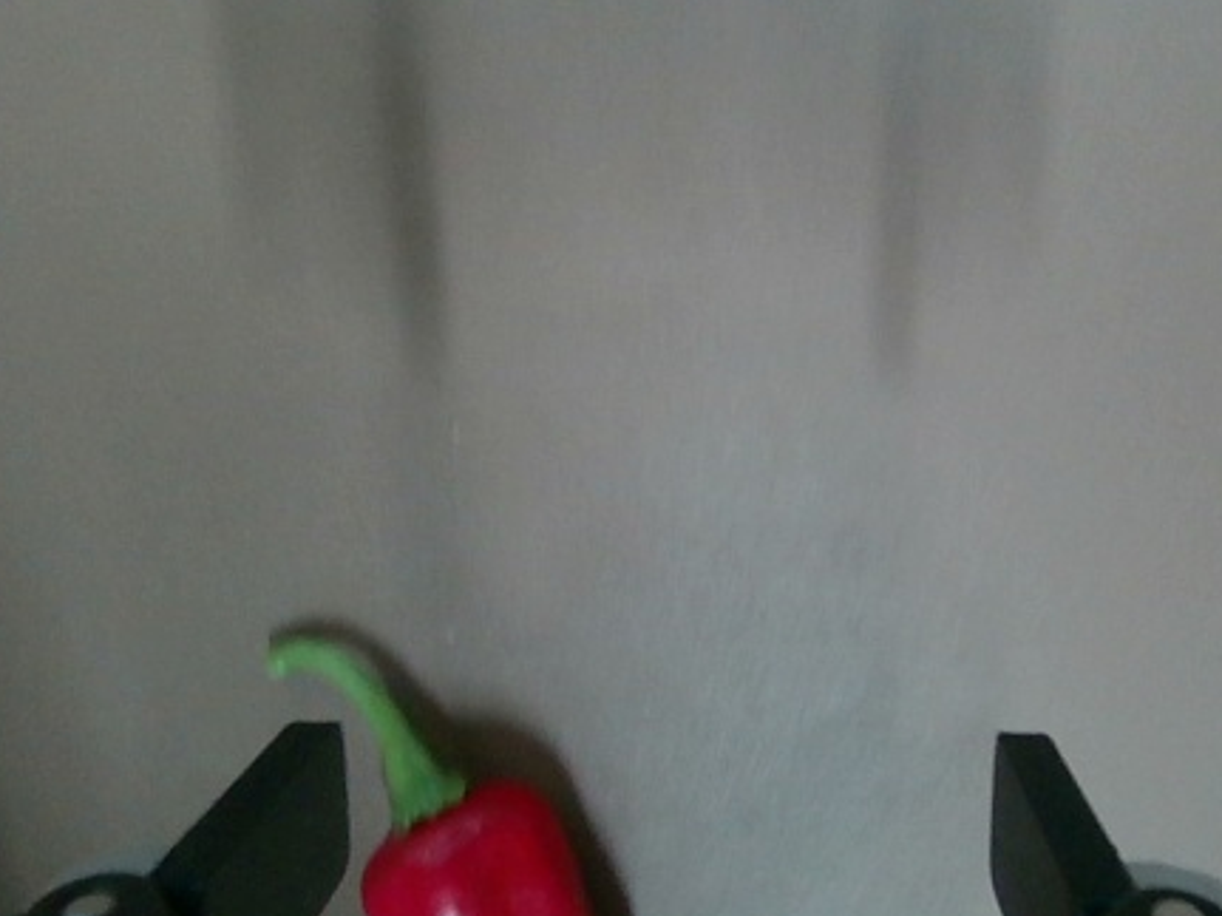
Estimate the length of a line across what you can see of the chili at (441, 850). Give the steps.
Real size: about 4.1 cm
Edge pixels: (364, 880), (552, 808)
Size in pixels = sqrt((552 - 364)^2 + (880 - 808)^2) = 201 px
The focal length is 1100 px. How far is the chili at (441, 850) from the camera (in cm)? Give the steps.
Depth = focal length * real size / size in pixels = 1100 * 4.1 / 201 = 22.4 cm
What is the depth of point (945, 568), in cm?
23.7
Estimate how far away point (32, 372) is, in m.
0.225
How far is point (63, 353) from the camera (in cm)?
22.4
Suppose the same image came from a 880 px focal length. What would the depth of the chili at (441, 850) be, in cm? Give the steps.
Depth = focal length * real size / size in pixels = 880 * 4.1 / 201 = 18.0 cm
